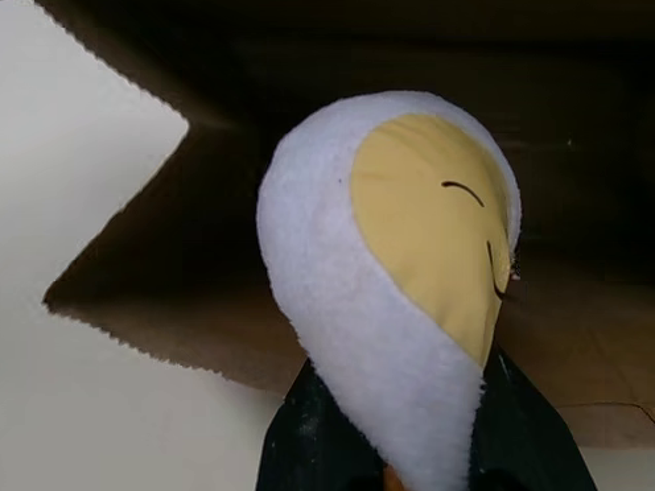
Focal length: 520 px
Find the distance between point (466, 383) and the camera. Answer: approximately 6 cm
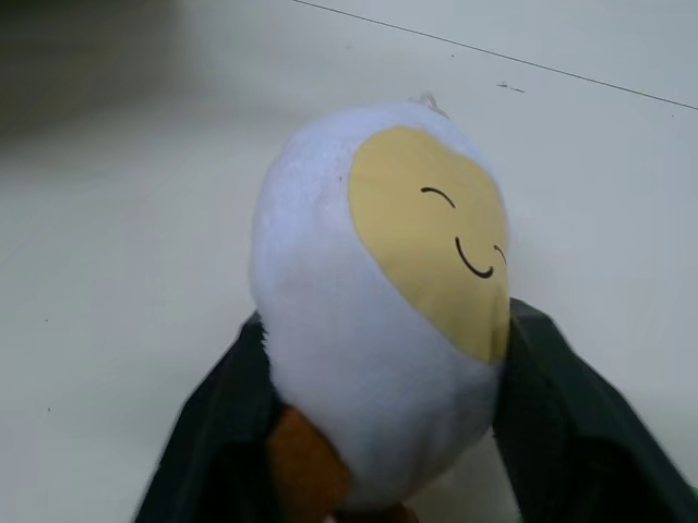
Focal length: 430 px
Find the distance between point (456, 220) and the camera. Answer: approximately 8 cm
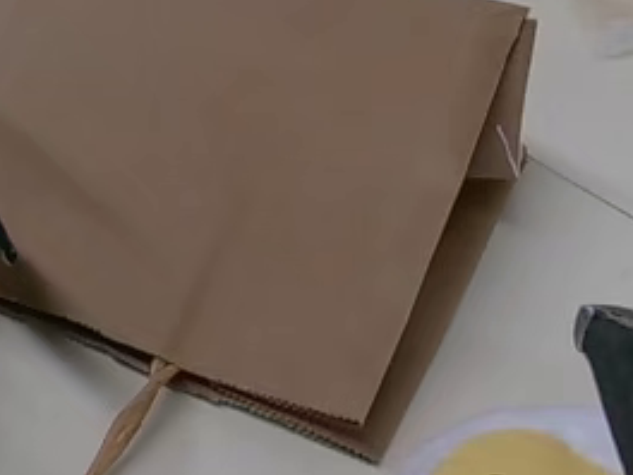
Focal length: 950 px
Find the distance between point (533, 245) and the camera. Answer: approximately 35 cm
